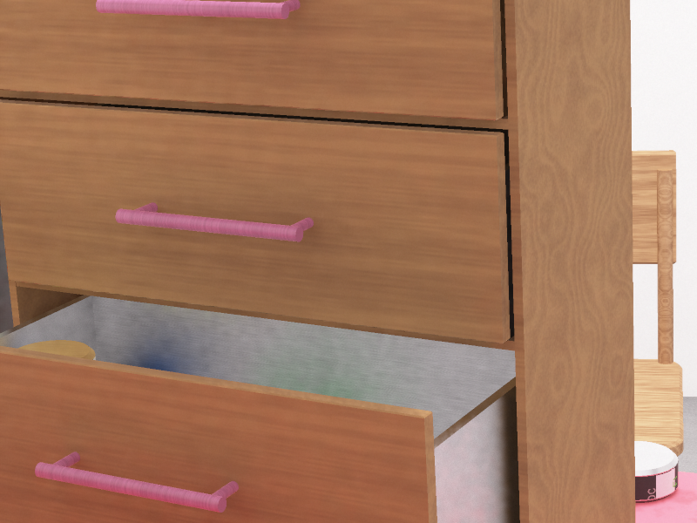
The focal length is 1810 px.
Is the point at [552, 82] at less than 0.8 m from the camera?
no
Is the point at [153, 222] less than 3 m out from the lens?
yes
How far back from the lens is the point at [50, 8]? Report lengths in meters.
1.39 m
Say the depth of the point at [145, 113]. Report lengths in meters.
1.37 m
